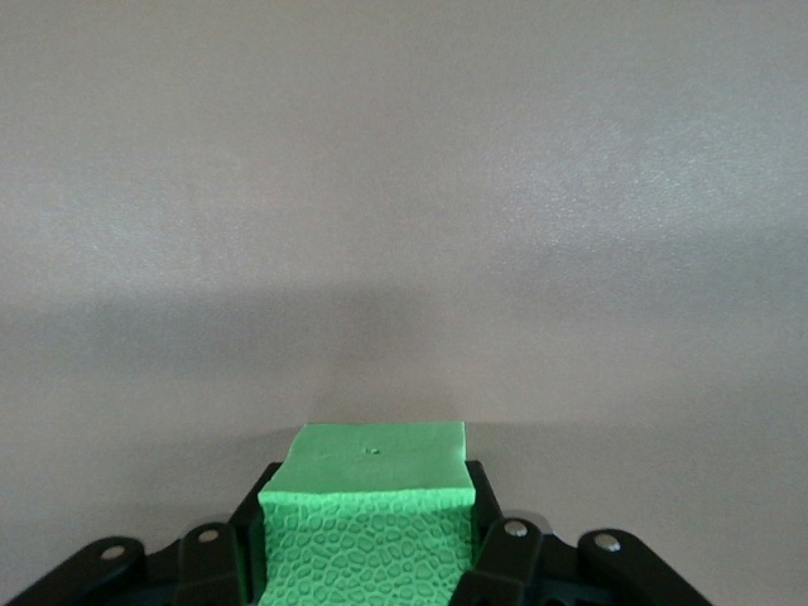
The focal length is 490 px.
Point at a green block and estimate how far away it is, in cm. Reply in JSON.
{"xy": [369, 504], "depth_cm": 12.6}
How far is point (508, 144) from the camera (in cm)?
17.4
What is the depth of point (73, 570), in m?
0.099
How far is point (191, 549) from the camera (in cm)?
10.7
